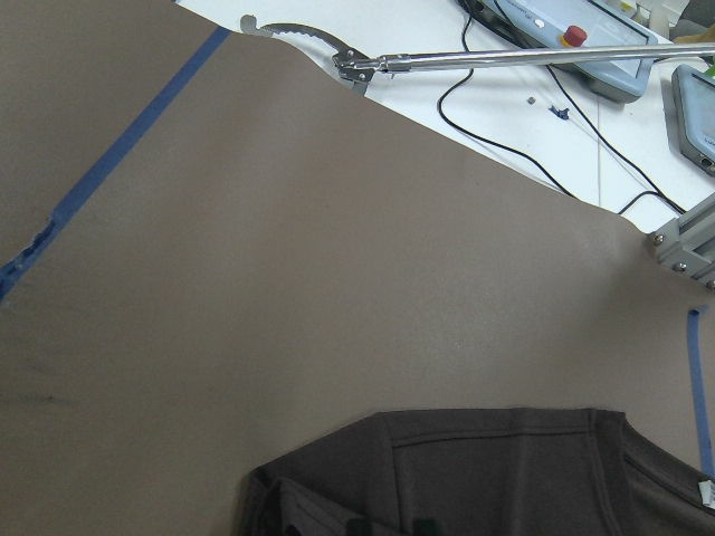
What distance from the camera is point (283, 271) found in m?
0.289

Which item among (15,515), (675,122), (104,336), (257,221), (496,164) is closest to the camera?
(15,515)

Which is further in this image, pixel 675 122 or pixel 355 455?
pixel 675 122

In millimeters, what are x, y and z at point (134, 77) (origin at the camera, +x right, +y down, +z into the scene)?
(-141, -122, 327)

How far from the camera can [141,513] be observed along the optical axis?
8.21 inches

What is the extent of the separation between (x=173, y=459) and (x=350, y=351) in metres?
0.100

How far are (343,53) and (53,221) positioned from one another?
0.399 m

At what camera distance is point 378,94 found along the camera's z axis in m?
0.567

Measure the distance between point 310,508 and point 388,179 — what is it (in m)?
0.214

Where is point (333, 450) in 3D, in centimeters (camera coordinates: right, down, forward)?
(-1.2, 8.5, 24.7)

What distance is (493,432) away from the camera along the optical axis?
281 millimetres

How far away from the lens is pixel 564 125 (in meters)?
0.661

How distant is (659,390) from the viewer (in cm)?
33.6

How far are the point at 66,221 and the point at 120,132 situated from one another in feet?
0.225

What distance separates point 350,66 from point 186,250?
34.1 centimetres

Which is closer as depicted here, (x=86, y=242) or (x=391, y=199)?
(x=86, y=242)

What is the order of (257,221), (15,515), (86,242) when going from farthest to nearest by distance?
(257,221), (86,242), (15,515)

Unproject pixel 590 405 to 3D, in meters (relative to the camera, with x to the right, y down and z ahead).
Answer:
(0.139, 0.081, 0.311)

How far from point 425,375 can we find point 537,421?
0.234 ft

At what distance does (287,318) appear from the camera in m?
0.275

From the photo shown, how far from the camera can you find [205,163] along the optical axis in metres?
0.309

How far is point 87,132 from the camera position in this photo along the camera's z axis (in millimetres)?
294

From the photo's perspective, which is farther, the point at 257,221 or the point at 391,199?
the point at 391,199
